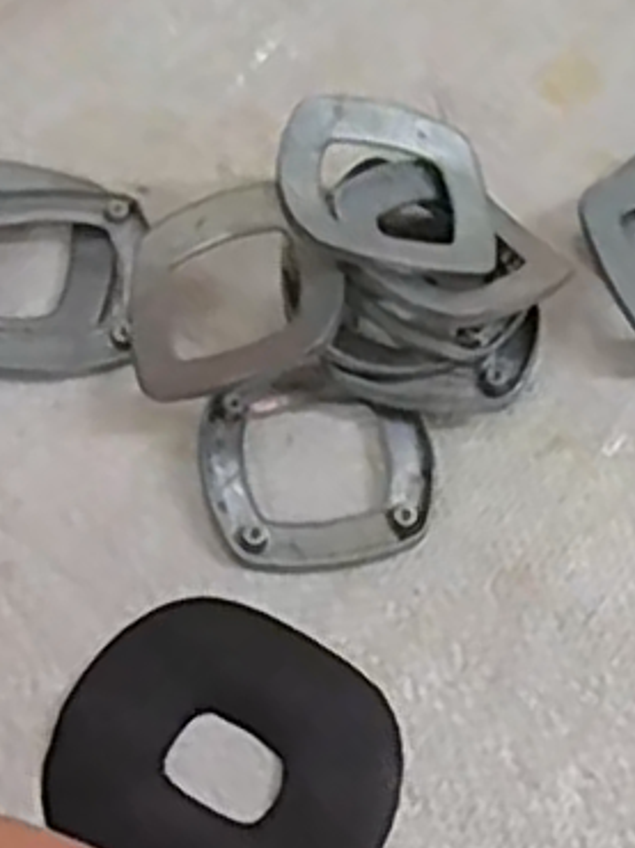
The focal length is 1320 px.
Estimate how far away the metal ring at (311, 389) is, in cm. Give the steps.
Opposite edges: (197, 465), (434, 465)
Real span ≈ 6.4 cm
Apparent span = 434 - 197 = 237 px
Depth = focal length × real span / apparent span = 1320 × 6.4 / 237 = 35.6 cm
